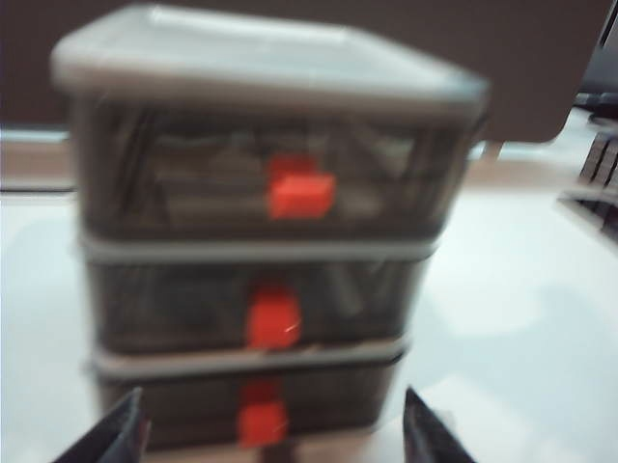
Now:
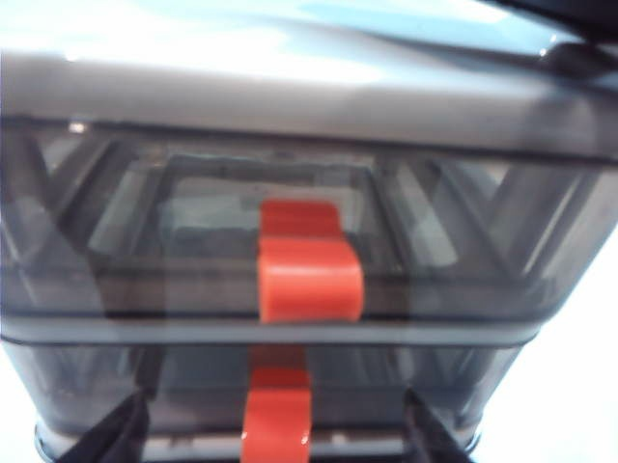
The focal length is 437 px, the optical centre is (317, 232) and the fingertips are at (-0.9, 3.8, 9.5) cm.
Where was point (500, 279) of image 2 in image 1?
[409, 215]
